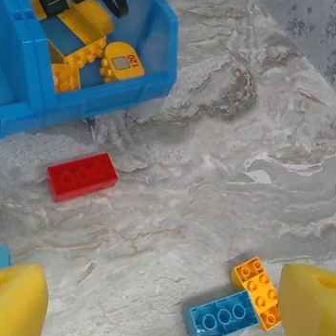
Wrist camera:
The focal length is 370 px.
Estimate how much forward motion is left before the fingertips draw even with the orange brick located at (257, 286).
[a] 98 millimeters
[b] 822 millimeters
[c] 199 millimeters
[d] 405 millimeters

[c] 199 millimeters

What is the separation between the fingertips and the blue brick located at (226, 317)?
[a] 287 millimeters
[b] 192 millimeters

[a] 287 millimeters

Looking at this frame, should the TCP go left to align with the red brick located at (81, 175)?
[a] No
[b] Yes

[b] Yes

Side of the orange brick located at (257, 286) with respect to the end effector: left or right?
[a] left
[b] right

[b] right

